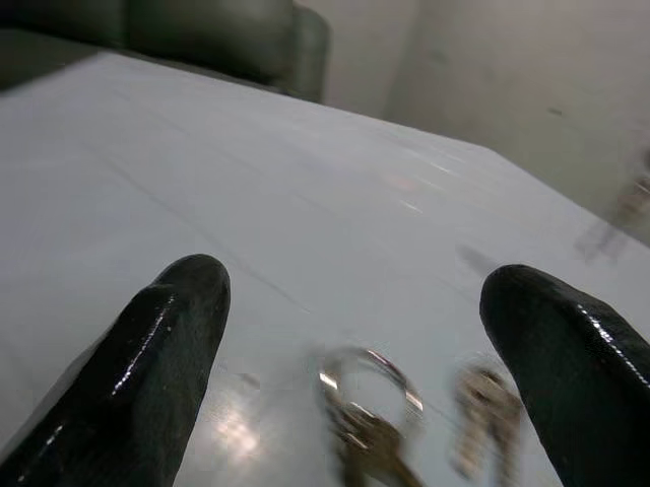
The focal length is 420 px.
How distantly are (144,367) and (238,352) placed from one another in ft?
0.38

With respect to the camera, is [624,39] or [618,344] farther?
[624,39]

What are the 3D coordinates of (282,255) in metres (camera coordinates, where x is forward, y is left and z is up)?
(0.255, 0.031, -0.008)

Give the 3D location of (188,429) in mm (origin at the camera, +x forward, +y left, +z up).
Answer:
(77, 28, -36)

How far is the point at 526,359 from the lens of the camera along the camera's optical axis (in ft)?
0.28

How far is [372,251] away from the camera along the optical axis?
298 millimetres

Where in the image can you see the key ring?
[366, 374]

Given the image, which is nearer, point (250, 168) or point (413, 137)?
point (250, 168)

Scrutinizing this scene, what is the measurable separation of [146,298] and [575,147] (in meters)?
1.08

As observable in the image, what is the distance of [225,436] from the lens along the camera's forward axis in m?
0.14

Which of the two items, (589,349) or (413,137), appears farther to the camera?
(413,137)

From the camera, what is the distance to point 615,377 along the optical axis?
6.2 cm

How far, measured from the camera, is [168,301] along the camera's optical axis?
73 mm

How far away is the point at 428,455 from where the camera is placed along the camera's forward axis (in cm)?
15.6

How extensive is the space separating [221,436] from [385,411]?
0.217 feet

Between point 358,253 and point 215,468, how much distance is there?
180 mm

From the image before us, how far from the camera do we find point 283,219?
0.992 ft

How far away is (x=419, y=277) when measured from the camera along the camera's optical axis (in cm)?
28.3
